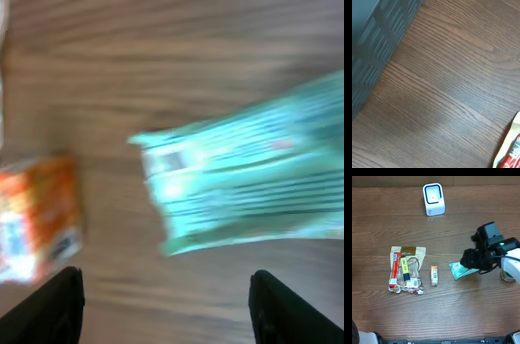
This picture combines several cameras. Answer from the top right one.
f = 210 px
In this picture, how far from the camera is point (408,42)? Answer in a sentence. Point (408,42) sits about 38.6 cm away.
How far from the camera would you say point (510,94) is? Answer in a sentence. It's roughly 38.8 cm from the lens.
How far does the camera sit from point (411,69)? Tell me briefly. About 38.4 cm from the camera.
I'd like the distance from the camera to point (439,65). Tell me briefly. Around 38.6 cm.
Distance from camera to point (386,153): does it exceed 20 cm? yes
Give an estimate of the distance between point (510,94) and point (439,65). Answer in a sentence. It comes to 14.7 cm.
Give me the direct distance from point (459,41) to point (424,42). Answer in a sentence. I'd say 6.5 cm.
how far away is point (424,42) from the camera in this shot
Tell me briefly. Around 38.7 cm.
